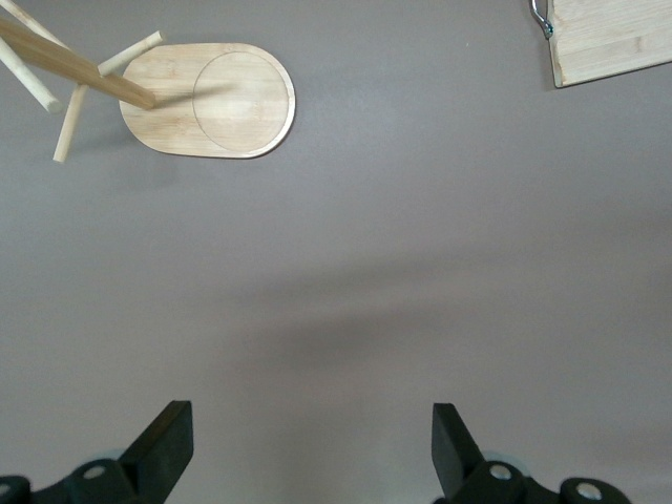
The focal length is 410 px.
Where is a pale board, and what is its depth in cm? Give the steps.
Location: (225, 95)
Edges: (207, 44), (207, 155)
Apparent span = 155 − 44 = 111 px
Physical span ≈ 13.3 cm
Depth = focal length × physical span ÷ apparent span = 410 × 13.3 ÷ 111 = 49.1 cm
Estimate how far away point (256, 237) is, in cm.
54.3
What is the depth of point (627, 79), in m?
0.506
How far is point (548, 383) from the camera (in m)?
0.582
